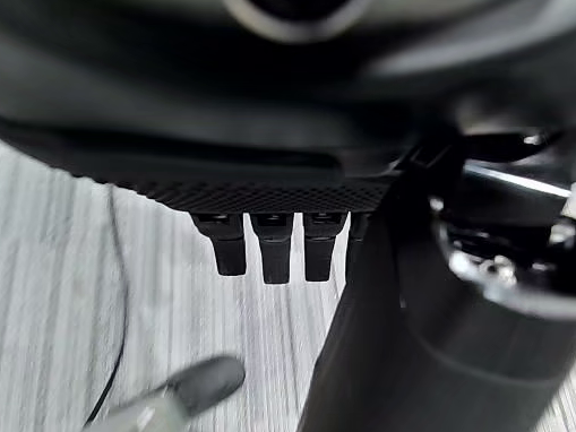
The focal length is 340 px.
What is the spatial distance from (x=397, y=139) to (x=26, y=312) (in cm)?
68.2

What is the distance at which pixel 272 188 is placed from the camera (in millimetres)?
76

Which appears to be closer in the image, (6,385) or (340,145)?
(340,145)

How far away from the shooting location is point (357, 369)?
0.065 metres

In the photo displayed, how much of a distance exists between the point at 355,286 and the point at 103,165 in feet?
0.183

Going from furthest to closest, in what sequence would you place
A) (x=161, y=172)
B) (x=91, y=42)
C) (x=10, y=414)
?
(x=10, y=414) > (x=161, y=172) > (x=91, y=42)

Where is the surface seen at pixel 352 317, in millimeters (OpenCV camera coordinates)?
(13, 21, 69)

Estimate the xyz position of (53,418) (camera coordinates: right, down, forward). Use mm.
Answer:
(-335, 291, 485)

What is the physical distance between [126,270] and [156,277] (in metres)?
0.051

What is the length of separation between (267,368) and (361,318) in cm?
55.1

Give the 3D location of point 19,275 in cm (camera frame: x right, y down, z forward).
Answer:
(-43.5, 9.8, 57.7)

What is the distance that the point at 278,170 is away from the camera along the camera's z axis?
0.066 m

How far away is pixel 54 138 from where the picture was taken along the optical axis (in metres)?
0.065

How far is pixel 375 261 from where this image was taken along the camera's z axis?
0.064 meters

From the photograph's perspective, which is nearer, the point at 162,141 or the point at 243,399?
the point at 162,141

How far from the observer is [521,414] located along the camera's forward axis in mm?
55

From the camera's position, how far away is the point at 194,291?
594mm

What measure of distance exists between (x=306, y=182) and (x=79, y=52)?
0.040 metres

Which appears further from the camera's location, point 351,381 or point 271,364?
point 271,364

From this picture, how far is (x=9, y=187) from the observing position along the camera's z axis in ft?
2.047

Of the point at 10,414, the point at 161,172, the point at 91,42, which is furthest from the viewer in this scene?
the point at 10,414

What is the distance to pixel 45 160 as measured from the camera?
0.071 metres

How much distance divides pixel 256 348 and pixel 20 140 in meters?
0.558
